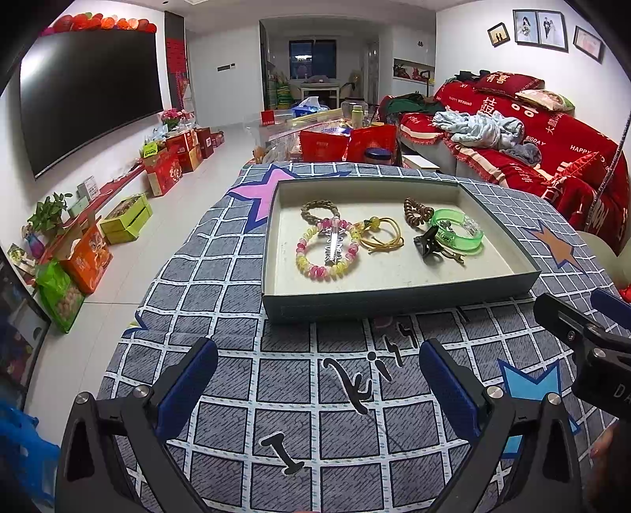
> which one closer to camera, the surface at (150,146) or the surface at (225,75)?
The surface at (150,146) is the nearer one.
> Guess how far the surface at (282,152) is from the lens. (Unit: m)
0.777 metres.
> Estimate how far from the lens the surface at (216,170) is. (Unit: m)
About 2.054 metres.
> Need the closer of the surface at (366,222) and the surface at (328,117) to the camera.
That would be the surface at (366,222).
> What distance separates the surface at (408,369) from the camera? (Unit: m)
Roughly 0.160 metres from the viewpoint.
